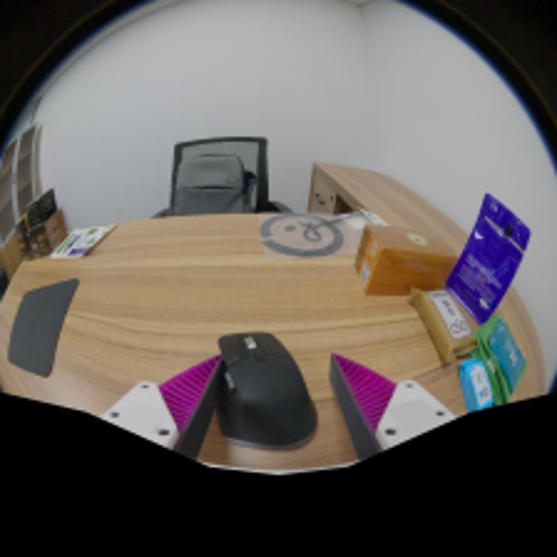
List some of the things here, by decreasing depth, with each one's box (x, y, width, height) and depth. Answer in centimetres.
- black office chair: [154, 137, 137, 82], 74.4 cm
- gray backpack: [172, 154, 82, 60], 74.2 cm
- brown cardboard box: [356, 224, 102, 72], 24.8 cm
- beige snack package: [410, 288, 67, 75], 20.0 cm
- black computer mouse: [216, 333, 102, 115], 12.3 cm

